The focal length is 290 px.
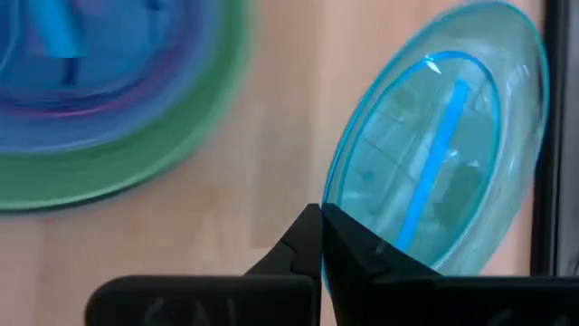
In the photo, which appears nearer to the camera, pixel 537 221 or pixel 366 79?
pixel 366 79

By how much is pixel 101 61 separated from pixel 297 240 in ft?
0.588

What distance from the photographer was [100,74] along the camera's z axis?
0.178 metres

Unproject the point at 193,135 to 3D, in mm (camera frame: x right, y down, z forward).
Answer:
(-63, -19, 189)

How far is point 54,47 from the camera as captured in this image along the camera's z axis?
0.563 ft

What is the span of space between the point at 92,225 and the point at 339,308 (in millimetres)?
195

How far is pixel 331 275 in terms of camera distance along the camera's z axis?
0.286ft

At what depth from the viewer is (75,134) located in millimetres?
161

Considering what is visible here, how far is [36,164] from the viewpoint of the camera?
6.11 inches

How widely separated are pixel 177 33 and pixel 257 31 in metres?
0.077

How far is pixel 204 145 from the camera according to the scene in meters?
0.229

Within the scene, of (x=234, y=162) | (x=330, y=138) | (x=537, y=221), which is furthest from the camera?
(x=537, y=221)

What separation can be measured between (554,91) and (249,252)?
402mm

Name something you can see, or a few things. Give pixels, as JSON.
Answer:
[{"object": "small teal plate", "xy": [443, 136]}]

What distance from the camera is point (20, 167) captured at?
0.153 metres

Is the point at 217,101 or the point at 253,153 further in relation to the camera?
the point at 253,153

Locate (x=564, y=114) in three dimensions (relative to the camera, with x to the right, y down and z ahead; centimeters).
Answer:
(32.6, -6.1, 34.6)

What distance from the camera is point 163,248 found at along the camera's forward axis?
0.714 feet
